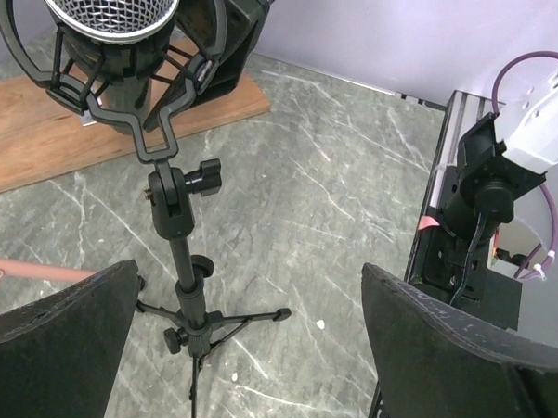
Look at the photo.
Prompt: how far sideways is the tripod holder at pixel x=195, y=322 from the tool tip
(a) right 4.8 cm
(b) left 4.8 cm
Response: (b)

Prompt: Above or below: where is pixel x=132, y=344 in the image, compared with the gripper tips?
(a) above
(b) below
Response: (b)

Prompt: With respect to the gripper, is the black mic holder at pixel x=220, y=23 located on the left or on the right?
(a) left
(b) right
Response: (a)

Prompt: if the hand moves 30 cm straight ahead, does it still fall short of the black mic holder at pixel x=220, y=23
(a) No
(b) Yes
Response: (a)

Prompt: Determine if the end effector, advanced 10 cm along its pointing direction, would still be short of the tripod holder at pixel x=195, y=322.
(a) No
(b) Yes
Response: (a)

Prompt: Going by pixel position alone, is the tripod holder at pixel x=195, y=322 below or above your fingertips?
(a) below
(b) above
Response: (a)

